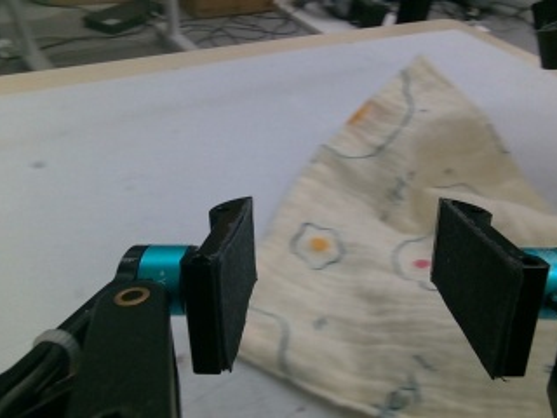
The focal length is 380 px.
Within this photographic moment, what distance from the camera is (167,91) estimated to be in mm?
307

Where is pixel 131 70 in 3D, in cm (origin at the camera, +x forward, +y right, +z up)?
(33.0, -12.5, 11.8)

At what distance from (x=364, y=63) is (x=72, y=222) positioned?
1.009 feet

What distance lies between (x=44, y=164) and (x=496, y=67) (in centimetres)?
45.4

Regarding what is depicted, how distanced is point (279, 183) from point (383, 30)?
358 mm

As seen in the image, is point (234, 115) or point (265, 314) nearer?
point (265, 314)

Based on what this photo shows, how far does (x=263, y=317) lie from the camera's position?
17.2cm

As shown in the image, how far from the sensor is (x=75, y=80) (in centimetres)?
30.8

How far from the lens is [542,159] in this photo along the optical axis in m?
0.285

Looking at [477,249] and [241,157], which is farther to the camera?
[241,157]

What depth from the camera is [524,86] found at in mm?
385

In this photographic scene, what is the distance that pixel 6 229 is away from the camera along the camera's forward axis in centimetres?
19.8

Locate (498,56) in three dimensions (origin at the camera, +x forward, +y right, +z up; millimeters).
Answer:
(443, 272, 188)

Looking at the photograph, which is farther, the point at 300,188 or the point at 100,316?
the point at 300,188

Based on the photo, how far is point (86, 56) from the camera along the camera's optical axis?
1716 millimetres

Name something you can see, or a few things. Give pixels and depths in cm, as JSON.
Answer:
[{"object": "cloth", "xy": [392, 262], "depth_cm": 20.0}]

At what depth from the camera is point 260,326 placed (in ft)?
0.552
